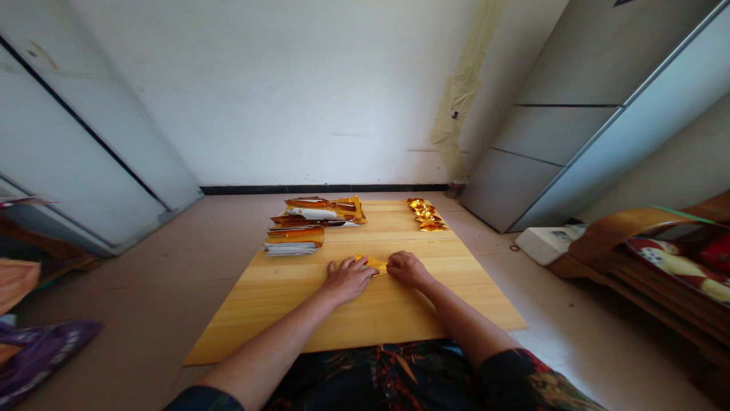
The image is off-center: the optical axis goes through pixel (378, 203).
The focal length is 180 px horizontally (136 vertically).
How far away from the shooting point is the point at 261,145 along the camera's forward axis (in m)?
1.421

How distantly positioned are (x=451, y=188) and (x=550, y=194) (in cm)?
86.7

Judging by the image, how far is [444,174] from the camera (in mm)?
1907

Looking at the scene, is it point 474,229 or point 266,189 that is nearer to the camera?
point 474,229

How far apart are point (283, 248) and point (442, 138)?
168.1 centimetres

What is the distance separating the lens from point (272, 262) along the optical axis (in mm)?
452

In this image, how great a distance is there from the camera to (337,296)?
1.075ft

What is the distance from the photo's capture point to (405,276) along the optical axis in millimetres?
391

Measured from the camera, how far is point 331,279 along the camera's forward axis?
15.30 inches

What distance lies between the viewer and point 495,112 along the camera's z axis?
4.477 ft

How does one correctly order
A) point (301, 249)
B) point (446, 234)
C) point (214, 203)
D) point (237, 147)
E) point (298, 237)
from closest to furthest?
point (301, 249) < point (298, 237) < point (446, 234) < point (237, 147) < point (214, 203)

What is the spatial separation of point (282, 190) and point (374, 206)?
1.416 m

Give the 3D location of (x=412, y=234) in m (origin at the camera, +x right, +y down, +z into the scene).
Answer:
(0.111, 0.135, 0.591)

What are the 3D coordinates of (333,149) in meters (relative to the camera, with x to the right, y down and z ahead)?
(-0.390, -0.618, 1.555)

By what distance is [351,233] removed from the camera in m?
0.589

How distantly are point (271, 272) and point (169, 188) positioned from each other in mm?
1632

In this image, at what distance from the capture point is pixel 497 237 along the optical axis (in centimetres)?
141.6

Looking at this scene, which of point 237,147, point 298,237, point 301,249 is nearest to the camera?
point 301,249

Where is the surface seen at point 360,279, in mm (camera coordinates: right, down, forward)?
(-41, 216, 384)

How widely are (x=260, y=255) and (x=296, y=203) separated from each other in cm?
25.9

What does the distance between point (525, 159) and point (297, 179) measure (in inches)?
71.51

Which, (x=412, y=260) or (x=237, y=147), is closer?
(x=412, y=260)

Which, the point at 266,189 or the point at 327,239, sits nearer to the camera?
the point at 327,239
